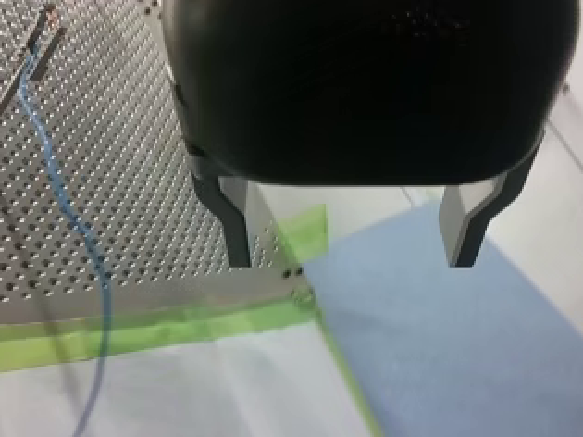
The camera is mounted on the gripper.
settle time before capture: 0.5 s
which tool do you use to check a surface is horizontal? a spirit level
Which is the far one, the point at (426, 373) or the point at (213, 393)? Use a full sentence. Of the point at (426, 373) and the point at (213, 393), the one with the larger depth is the point at (426, 373).
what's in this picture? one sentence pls A wrist-camera view of a two-fingered gripper above a pale surface with a perforated metal panel, green tape, a blue cable and a flat blue area.
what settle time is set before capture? 0.5 s
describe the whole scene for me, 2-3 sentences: A dark gripper with two angled fingers hangs over a pale surface. On the left is a grey metal panel full of small holes, edged with green tape and with a thin blue cable running across it. A flat blue sheet or mat lies on the right.
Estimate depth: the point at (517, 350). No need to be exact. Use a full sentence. The distance between the lens and the point at (517, 350) is 0.97 metres.
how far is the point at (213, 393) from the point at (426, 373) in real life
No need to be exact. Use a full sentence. Measured in 3D, the distance from the point at (426, 373) to the point at (213, 393) is 0.44 metres.
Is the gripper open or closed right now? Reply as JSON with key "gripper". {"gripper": "open"}
